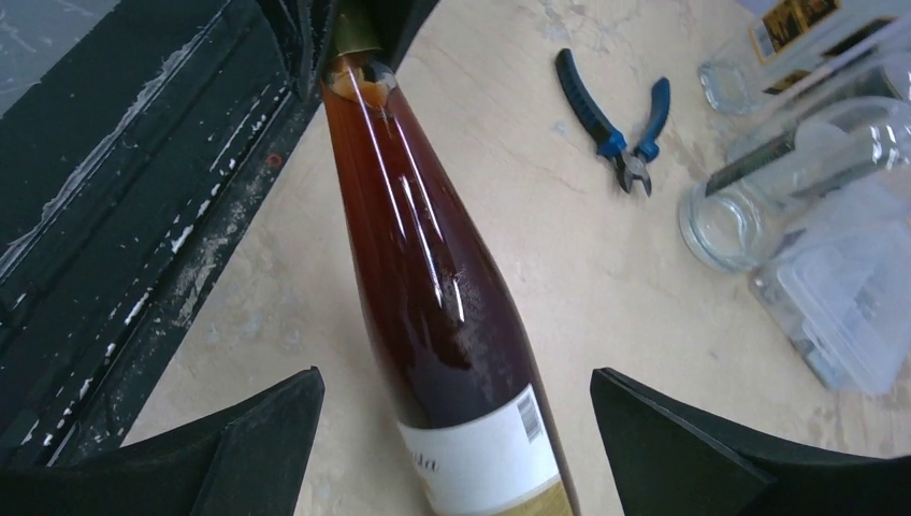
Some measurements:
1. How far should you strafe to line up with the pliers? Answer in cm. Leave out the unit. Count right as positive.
+13.2
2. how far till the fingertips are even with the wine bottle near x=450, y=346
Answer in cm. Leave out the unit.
3.2
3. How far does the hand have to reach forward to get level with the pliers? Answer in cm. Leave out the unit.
28.7
